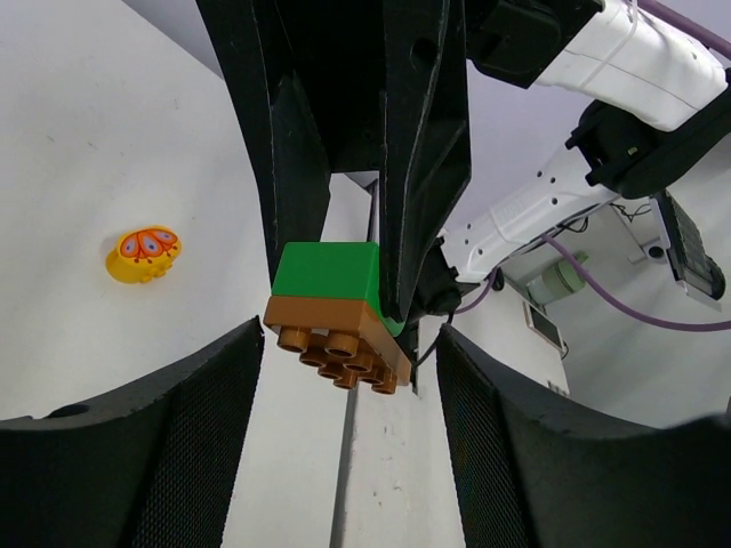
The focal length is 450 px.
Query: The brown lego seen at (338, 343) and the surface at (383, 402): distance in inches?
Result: Somewhere around 18.2 in.
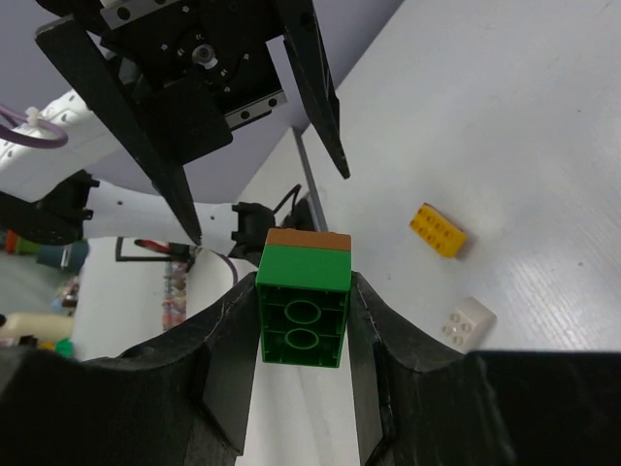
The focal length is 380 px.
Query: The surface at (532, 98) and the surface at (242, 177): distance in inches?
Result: Somewhere around 25.7 in.
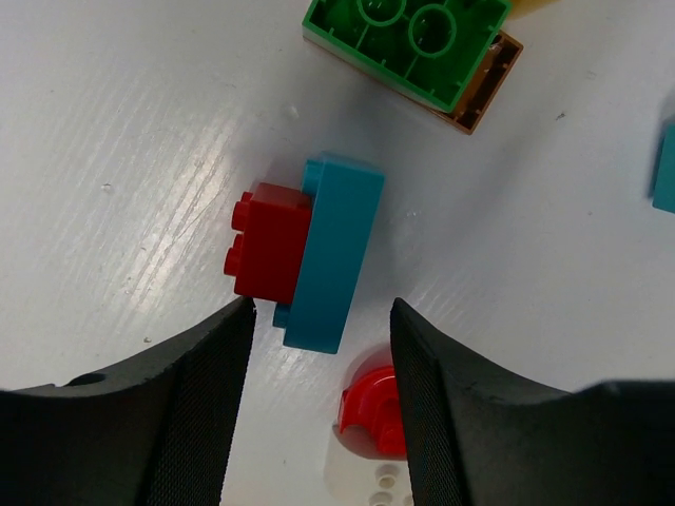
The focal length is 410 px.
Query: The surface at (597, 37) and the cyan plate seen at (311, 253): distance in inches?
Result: Somewhere around 4.9 in.
